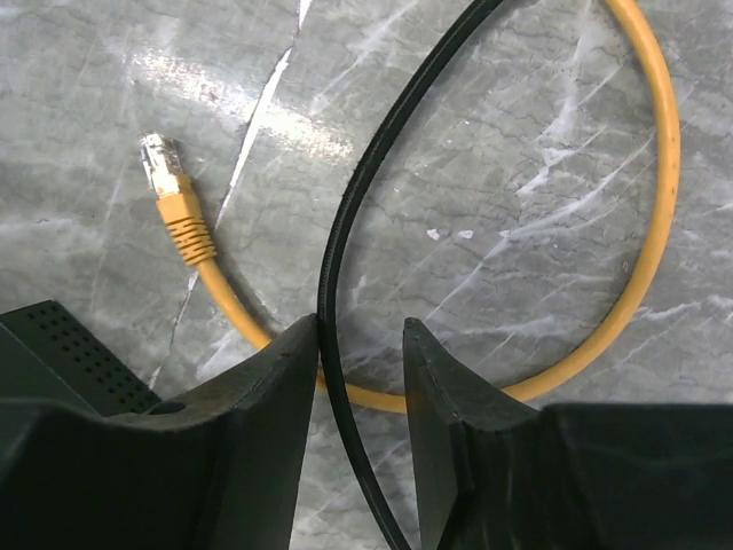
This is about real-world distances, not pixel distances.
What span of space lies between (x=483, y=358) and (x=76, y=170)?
0.155m

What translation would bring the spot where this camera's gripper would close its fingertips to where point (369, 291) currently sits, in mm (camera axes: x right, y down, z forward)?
(3, -12, 7)

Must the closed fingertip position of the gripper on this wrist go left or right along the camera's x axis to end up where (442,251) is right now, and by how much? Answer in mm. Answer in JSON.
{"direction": "right", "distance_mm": 28}

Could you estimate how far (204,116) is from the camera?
0.148 metres

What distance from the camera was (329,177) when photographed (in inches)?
5.94

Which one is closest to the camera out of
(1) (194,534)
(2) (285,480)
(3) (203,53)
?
(1) (194,534)

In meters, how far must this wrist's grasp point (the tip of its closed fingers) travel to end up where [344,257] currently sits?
0.025

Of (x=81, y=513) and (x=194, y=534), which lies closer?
(x=81, y=513)

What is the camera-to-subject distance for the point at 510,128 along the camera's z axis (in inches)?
5.80

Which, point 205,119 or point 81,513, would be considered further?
point 205,119

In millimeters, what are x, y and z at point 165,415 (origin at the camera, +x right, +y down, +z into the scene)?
(-32, 22, 69)

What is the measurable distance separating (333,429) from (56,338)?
0.098 m

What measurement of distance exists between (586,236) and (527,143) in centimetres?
3.8

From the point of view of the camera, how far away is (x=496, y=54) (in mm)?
144

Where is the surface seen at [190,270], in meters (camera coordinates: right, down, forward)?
(-0.064, -0.001, 0.157)

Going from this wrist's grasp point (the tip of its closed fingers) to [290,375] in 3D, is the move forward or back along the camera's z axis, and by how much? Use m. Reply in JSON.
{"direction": "back", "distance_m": 0.047}

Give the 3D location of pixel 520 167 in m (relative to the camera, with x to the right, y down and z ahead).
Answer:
(0.048, -0.035, 0.149)

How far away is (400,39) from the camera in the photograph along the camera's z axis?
14.4 cm

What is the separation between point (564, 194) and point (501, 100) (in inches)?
1.48

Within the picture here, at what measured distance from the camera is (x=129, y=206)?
15.3 centimetres

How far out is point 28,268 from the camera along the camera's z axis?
157 mm

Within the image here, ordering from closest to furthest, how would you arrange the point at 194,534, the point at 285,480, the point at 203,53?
the point at 194,534 < the point at 285,480 < the point at 203,53

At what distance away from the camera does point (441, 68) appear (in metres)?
0.142

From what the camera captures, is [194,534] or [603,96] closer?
[194,534]

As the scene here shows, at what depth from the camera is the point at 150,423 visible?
0.060 m

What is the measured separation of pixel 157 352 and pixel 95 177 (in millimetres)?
64

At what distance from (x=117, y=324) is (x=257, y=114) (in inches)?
3.53
